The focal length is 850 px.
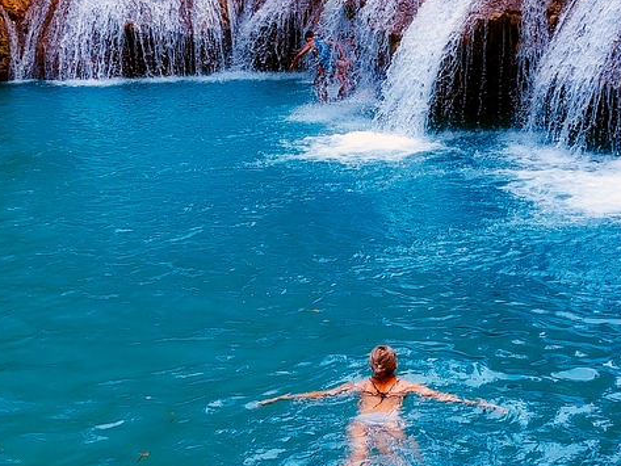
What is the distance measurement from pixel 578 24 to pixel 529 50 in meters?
0.92

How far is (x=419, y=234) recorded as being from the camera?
8928 mm

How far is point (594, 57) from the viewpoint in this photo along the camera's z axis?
38.4ft

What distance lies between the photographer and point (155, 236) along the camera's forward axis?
9216mm

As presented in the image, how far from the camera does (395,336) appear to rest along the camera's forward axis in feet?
21.5

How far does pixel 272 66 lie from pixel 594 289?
1437 cm

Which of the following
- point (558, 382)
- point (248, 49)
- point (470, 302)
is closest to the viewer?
point (558, 382)

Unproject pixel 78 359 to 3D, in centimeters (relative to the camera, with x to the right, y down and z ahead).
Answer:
(-177, 98, 648)

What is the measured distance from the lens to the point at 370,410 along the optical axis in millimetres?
5279

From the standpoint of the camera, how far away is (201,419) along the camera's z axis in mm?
5537

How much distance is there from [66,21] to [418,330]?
54.8 ft

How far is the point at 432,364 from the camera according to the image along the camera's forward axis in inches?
238

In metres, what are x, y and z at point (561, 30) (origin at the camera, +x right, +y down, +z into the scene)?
(3.64, -2.88, 12.41)

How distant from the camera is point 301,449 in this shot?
5088 millimetres

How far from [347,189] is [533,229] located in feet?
8.58

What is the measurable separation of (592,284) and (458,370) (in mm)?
2133

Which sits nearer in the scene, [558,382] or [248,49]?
[558,382]

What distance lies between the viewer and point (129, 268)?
8.32 meters

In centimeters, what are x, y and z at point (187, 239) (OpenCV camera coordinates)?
(-130, 9, 909)

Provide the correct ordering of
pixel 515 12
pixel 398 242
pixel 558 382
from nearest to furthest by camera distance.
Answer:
pixel 558 382, pixel 398 242, pixel 515 12

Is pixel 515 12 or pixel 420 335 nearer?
pixel 420 335

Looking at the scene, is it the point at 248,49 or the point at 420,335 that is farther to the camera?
the point at 248,49

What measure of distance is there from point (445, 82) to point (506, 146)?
1.62m
